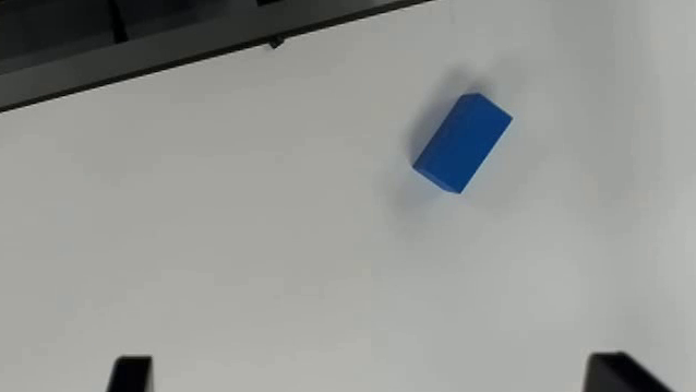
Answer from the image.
The scene depth at the spot at pixel (251, 139) is 54 cm.
Measured in 3D, the distance from the spot at pixel (652, 227) to the spot at pixel (251, 139) is 29 cm.
Judging by eye, the spot at pixel (534, 287) is 59 cm from the camera.
The camera sees the spot at pixel (443, 147) at a depth of 54 cm.
The spot at pixel (261, 119) and the spot at pixel (498, 385) are 26 cm apart.
The spot at pixel (436, 372) appears at a camera distance of 59 cm.
The scene depth at the spot at pixel (261, 119) is 54 cm.
